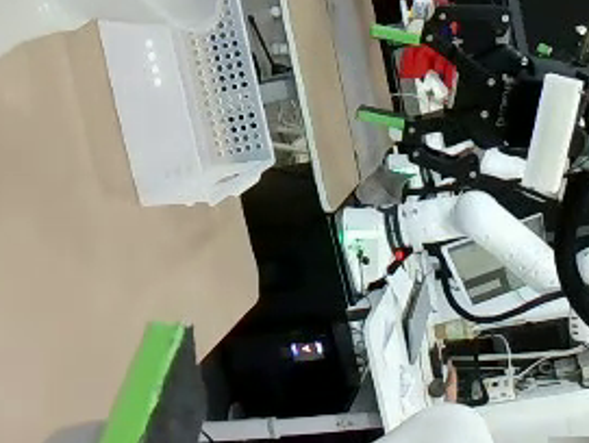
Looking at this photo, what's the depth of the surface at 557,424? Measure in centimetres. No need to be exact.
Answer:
423 centimetres
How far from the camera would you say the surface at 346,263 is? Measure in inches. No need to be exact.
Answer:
76 inches
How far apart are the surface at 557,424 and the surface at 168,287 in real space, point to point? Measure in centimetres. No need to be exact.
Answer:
397 centimetres
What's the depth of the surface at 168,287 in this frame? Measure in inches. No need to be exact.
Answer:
30 inches
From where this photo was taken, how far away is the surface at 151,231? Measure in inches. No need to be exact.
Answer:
29 inches
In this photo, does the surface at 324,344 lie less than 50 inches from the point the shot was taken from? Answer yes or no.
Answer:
No
